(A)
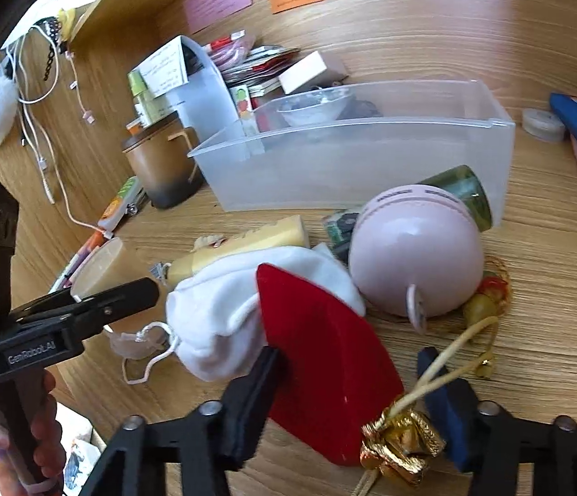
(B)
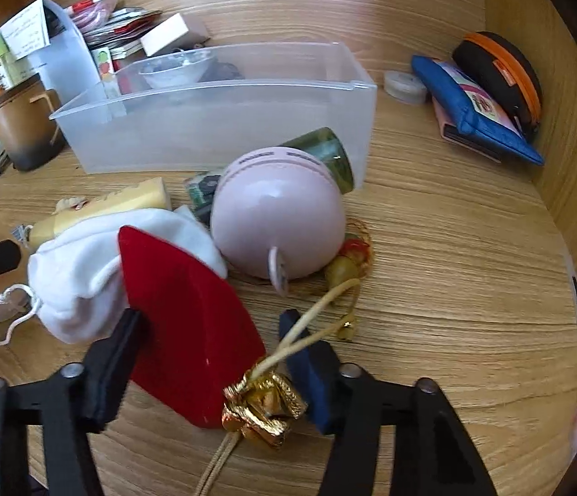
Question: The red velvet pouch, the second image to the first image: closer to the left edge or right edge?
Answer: right edge

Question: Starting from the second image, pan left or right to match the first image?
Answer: left

